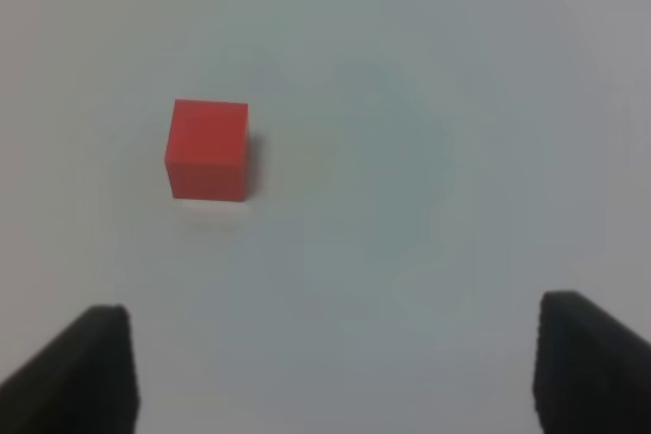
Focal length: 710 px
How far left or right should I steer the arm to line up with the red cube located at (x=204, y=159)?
2.1 inches to the left
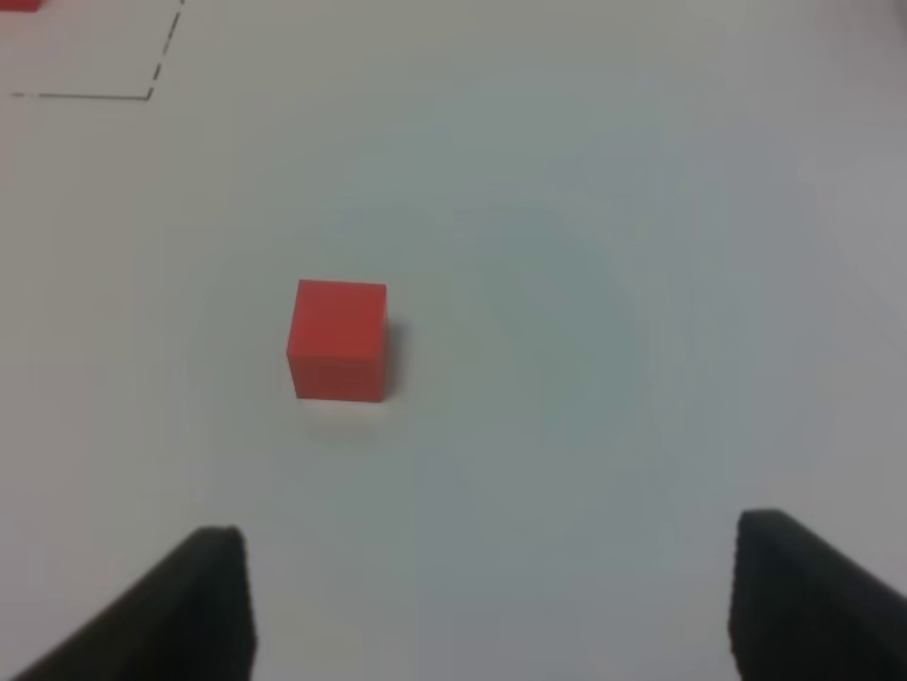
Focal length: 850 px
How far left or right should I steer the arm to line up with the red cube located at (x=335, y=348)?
2.1 inches to the left
